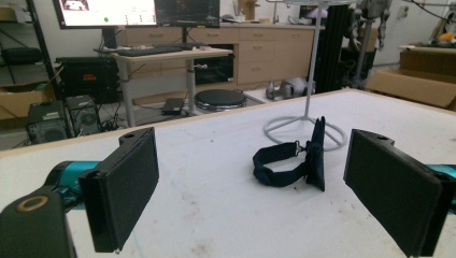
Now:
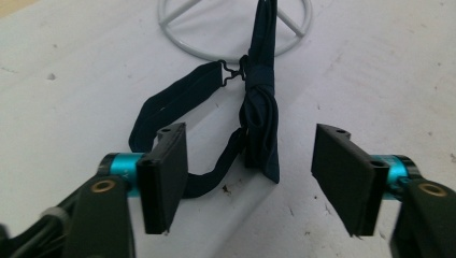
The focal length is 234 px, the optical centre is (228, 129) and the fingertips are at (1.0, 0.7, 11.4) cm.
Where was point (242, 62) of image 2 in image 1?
[307, 143]
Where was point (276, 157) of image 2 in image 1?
[323, 179]
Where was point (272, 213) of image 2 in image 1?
[320, 201]
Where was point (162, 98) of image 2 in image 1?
[267, 149]
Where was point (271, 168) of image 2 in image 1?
[320, 181]
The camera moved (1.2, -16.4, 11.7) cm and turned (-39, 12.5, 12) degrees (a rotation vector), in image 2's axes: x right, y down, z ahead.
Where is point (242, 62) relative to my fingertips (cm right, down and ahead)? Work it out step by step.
In image 1: (307, 143)
Lens distortion: small
Corrected for the turn = (307, 143) rotated by (39, -12.5, -12) degrees = (246, -50)
Disparity in y = -50 − 62 = -112 px
Pixels from centre = -50 − 129 = -179 px
Depth = (focal length × move down − pixels from centre × move ahead) ÷ disparity = (234 × (-16.4) − (-179) × 11.7) ÷ (-112) = (-3837.6 − (-2094.3)) ÷ (-112) = -1743.3 ÷ (-112) = 15.6 cm
Right of the camera = (x − centre x) × depth ÷ focal length = (242 − 228) × 15.6 ÷ 234 = 0.9 cm
Down from the camera = (y − centre y) × depth ÷ focal length = (62 − 129) × 15.6 ÷ 234 = -4.5 cm
From the fingertips = (right, down, depth) − fingertips = (0.9, -4.5, 15.6) − (1.0, 0.7, 11.4) = (-0.1, -5.2, 4.2) cm
Would closing now pinch that exact spot? no
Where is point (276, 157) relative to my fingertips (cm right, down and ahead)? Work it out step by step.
In image 1: (323, 179)
Lens distortion: small
Corrected for the turn = (323, 179) rotated by (39, -12.5, -12) degrees = (264, -5)
Disparity in y = -5 − 157 = -162 px
Pixels from centre = -5 − 129 = -134 px
Depth = (focal length × move down − pixels from centre × move ahead) ÷ disparity = (234 × (-16.4) − (-134) × 11.7) ÷ (-162) = (-3837.6 − (-1567.8)) ÷ (-162) = -2269.8 ÷ (-162) = 14.0 cm
Right of the camera = (x − centre x) × depth ÷ focal length = (276 − 228) × 14.0 ÷ 234 = 2.9 cm
Down from the camera = (y − centre y) × depth ÷ focal length = (157 − 129) × 14.0 ÷ 234 = 1.7 cm
From the fingertips = (right, down, depth) − fingertips = (2.9, 1.7, 14.0) − (1.0, 0.7, 11.4) = (1.9, 1.0, 2.6) cm
Would closing now pinch that exact spot? no
